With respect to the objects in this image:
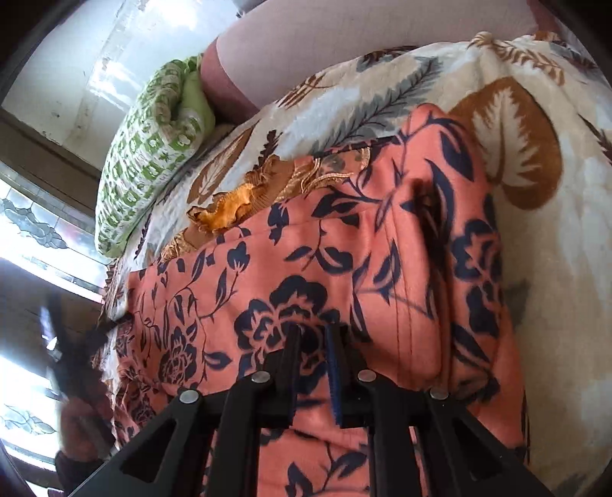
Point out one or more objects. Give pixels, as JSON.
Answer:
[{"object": "pink headboard", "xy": [344, 50]}]

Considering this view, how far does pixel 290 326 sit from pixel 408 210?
8.2cm

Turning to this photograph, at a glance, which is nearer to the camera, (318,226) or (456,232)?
(456,232)

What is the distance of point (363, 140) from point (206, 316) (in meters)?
0.191

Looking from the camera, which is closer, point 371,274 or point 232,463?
point 232,463

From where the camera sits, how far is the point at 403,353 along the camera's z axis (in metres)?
0.091

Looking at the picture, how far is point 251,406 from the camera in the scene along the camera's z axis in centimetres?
6.2

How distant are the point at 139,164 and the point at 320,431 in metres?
0.521

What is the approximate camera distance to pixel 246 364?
14.0 cm

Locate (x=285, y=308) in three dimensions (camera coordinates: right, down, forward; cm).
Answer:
(-1.5, 2.5, 14.0)

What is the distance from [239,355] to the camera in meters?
0.146

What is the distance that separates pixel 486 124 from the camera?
120mm

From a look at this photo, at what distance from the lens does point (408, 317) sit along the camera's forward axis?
92 mm

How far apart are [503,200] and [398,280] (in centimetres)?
9.4

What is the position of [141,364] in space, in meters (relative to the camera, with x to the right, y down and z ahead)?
(-0.212, 0.121, 0.220)

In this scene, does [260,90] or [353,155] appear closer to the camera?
[353,155]

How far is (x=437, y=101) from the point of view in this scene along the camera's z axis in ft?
0.493

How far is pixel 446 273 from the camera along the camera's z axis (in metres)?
0.088
